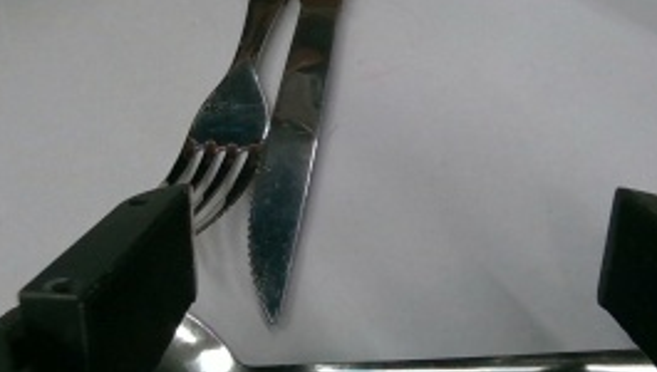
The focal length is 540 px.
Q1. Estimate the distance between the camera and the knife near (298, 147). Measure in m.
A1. ~0.146 m

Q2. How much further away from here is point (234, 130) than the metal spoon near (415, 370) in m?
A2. ~0.040 m

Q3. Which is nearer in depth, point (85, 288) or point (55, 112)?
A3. point (85, 288)

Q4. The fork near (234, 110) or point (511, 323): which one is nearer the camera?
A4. point (511, 323)

